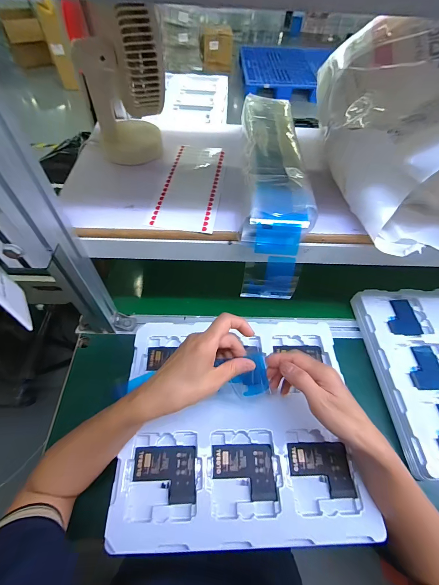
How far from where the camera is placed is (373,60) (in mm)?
381

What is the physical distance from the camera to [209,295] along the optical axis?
23.86 inches

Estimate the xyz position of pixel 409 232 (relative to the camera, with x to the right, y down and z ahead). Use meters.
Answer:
(0.249, -0.078, 0.360)

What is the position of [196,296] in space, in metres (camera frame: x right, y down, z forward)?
(-0.050, 0.009, 0.603)

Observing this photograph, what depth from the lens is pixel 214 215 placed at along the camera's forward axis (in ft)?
1.260

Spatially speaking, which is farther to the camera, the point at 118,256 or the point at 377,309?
the point at 377,309

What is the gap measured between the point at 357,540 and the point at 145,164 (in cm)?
60.9

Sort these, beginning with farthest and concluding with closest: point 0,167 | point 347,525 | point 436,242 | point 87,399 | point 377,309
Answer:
point 377,309
point 87,399
point 436,242
point 347,525
point 0,167

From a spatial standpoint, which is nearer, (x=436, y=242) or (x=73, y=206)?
(x=436, y=242)

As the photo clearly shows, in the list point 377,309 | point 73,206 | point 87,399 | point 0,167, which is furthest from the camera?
point 377,309

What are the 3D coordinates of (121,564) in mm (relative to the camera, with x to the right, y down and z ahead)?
(-169, 468, 471)

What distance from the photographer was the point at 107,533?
11.96 inches

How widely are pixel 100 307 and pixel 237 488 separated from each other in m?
0.327

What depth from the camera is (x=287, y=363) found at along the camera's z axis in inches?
13.06

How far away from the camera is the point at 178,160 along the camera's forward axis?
0.456 meters

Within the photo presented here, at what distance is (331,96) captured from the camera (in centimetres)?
39.8

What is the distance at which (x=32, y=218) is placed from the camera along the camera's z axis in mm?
275

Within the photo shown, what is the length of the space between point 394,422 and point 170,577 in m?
0.479

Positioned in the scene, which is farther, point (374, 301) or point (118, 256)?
point (374, 301)

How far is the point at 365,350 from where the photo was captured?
20.77 inches

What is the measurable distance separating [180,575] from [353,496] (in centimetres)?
38.4

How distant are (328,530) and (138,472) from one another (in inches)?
9.15

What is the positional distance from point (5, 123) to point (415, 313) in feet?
2.192
